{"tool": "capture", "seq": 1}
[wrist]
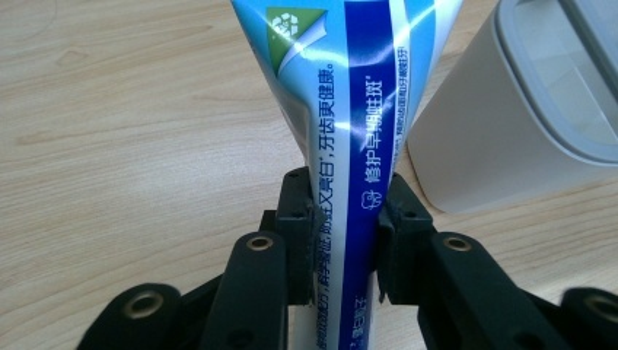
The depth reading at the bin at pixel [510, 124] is five inches.
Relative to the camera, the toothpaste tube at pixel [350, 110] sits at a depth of three inches.
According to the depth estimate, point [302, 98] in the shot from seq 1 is three inches from the camera.
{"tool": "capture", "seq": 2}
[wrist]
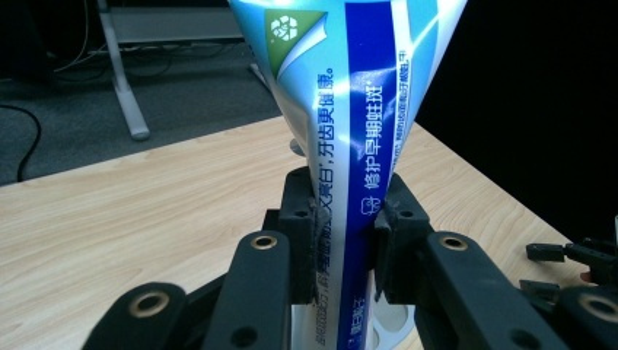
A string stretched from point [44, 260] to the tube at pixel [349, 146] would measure fifteen inches.
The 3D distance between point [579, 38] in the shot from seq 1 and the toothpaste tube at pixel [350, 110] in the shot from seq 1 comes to four inches.
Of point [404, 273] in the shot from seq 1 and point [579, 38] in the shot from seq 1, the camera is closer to point [404, 273] in the shot from seq 1.
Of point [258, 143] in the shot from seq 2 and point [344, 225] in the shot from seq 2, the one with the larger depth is point [258, 143] in the shot from seq 2.
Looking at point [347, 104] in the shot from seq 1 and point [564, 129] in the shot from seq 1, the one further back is point [564, 129] in the shot from seq 1.
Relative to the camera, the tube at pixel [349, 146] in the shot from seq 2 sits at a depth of three inches.
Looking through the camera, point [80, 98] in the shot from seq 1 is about nine inches away.
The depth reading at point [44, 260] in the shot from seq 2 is twelve inches.
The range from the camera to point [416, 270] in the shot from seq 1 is three inches.
